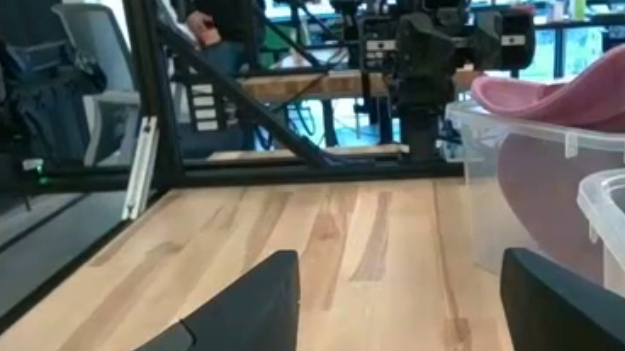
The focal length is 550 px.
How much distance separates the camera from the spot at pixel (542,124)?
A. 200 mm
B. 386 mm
B.

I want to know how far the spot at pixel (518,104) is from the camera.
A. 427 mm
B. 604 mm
A.

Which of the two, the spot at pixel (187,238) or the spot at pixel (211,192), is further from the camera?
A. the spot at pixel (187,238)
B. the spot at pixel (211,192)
B.

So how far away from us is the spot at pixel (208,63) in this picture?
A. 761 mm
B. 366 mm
A.

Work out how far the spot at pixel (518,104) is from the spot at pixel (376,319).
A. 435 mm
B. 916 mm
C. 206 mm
C.

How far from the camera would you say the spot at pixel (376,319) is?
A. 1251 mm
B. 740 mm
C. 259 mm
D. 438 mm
D.

